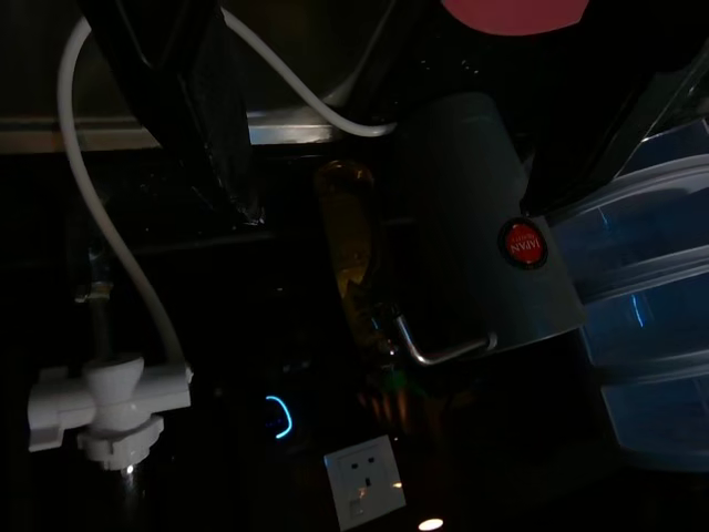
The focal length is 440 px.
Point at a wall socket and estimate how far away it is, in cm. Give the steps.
Pixel: (363, 479)
Opposite edges: (333, 492), (399, 474)
Apparent size = sqrt((399 - 333)**2 + (492 - 474)**2) = 68 px
Physical size ~ 7.8 cm
Depth = focal length * physical size / apparent size = 440 * 7.8 / 68 = 50.5 cm
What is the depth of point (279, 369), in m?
0.500
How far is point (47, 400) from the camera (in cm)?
24.1
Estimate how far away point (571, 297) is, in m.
0.387
